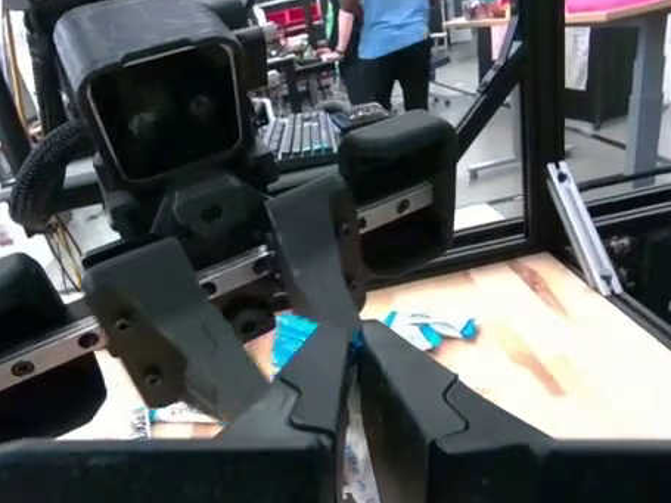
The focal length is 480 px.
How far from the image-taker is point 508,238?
586 mm

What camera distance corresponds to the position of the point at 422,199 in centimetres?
18.7

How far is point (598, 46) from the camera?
329.5 centimetres

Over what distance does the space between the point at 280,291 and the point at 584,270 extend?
0.43 m

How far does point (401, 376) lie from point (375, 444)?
0.02 metres

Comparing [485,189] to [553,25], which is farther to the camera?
[485,189]

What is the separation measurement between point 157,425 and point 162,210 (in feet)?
1.10

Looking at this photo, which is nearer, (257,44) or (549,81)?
(257,44)

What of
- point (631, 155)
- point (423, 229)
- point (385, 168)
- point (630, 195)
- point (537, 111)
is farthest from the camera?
point (631, 155)

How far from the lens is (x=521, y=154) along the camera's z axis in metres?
0.55

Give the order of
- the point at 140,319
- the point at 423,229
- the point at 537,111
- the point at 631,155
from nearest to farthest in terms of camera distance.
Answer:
1. the point at 140,319
2. the point at 423,229
3. the point at 537,111
4. the point at 631,155

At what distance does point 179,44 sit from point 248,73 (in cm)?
2.7

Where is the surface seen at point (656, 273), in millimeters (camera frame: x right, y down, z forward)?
(386, 27, 591)

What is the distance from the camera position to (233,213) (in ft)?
0.53

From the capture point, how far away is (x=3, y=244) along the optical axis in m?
3.22

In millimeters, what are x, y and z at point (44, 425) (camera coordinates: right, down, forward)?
(-96, 58, 151)

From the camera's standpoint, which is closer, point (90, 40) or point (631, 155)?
point (90, 40)

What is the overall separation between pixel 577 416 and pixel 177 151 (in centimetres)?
34.0

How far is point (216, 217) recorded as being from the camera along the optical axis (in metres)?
0.16

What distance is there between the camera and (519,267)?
1.825 ft

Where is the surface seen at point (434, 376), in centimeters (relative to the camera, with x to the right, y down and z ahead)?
(1.5, 2.0, 7.6)

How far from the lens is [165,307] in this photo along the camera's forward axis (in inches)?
5.12

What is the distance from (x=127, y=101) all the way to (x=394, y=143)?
0.281 feet
